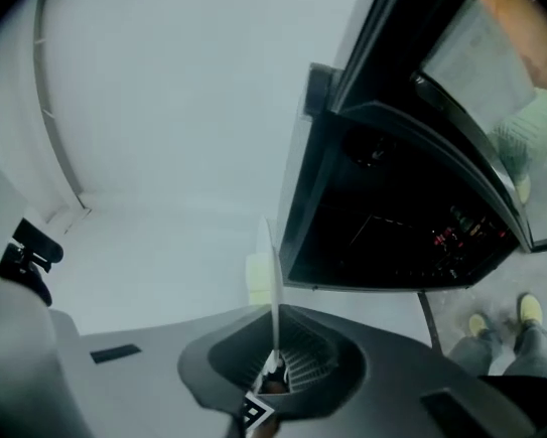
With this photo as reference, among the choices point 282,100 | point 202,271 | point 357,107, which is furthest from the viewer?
point 202,271

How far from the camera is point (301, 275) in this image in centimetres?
33.9

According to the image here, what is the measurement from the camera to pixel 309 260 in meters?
0.370

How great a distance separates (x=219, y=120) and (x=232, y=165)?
19.8 cm

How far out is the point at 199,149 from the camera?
62.0 cm

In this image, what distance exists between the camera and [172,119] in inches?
21.06

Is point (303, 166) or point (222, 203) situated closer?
point (303, 166)

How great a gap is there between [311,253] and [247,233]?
580mm

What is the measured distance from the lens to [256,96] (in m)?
0.483

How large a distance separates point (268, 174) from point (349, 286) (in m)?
0.547

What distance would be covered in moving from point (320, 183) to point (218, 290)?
693 millimetres

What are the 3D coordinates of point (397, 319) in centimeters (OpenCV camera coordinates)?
(67.2, 53.8, 57.0)

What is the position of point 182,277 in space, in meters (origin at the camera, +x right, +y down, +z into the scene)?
(-0.462, 0.286, 0.675)

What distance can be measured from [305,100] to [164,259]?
37.04 inches

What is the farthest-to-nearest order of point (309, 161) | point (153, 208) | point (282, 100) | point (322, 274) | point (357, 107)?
point (153, 208), point (282, 100), point (322, 274), point (309, 161), point (357, 107)

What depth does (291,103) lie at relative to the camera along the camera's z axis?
19.28 inches

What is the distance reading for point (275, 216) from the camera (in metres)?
0.819

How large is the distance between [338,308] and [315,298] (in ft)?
0.421

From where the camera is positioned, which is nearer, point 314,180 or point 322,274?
point 314,180

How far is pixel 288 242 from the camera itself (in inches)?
9.44

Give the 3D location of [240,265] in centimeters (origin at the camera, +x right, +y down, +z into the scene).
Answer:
(-17.5, 23.9, 75.8)

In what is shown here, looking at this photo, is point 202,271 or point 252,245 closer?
point 202,271

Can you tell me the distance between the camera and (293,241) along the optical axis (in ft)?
0.778
